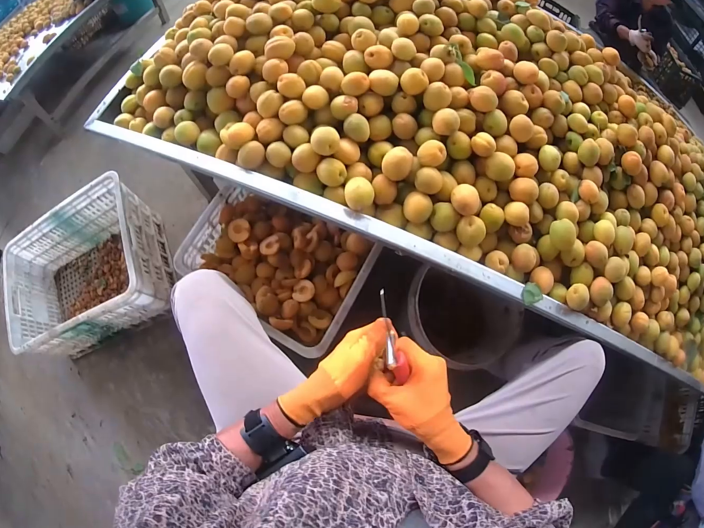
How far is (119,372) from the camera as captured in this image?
74.4cm

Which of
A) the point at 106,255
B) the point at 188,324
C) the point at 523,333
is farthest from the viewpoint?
the point at 106,255

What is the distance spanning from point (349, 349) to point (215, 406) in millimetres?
239

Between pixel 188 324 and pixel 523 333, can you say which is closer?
pixel 188 324

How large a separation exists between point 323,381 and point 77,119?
57.94 inches

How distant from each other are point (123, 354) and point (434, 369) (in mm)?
881

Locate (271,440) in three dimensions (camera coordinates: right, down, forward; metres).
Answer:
(-0.081, 0.188, 0.302)

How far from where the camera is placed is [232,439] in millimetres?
296

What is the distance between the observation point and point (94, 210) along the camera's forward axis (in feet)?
2.218

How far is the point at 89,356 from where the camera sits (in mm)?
741

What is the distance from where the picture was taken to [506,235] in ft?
1.565

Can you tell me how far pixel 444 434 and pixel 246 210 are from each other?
57.1 centimetres

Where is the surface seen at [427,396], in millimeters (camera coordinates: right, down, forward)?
(80, 136, 311)

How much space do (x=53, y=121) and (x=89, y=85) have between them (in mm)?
225

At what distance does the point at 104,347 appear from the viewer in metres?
0.739

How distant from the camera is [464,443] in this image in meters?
0.302

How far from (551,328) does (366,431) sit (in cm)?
41.6

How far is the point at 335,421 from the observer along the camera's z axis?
1.168 ft

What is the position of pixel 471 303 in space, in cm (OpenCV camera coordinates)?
(33.2, 11.0, 85.6)

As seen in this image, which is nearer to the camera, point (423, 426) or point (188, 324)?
point (423, 426)

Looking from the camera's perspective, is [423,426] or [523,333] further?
[523,333]

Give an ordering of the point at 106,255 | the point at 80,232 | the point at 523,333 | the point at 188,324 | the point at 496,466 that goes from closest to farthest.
the point at 496,466 → the point at 188,324 → the point at 523,333 → the point at 80,232 → the point at 106,255

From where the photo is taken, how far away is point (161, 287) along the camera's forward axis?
700 mm
